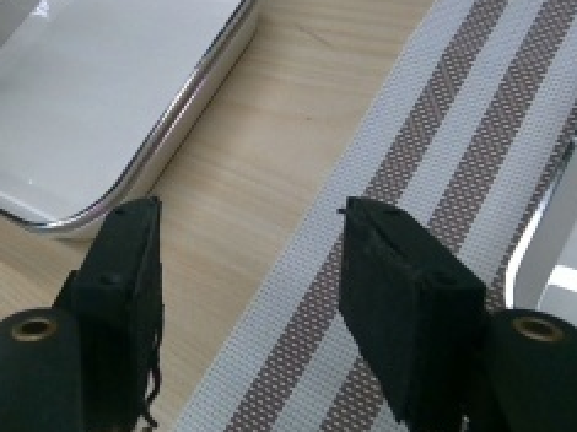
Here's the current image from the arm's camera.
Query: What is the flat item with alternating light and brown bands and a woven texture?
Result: It looks like a striped woven placemat or table runner.
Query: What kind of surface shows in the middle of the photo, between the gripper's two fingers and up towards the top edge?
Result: It is a light, wood-grained surface, like a tabletop, partly covered on the right.
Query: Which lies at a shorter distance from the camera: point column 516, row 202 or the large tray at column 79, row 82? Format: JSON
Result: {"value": "point column 516, row 202"}
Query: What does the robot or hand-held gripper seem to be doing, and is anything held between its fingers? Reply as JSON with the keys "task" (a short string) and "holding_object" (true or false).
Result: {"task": "moving or hovering over a tabletop with its fingers open", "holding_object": false}
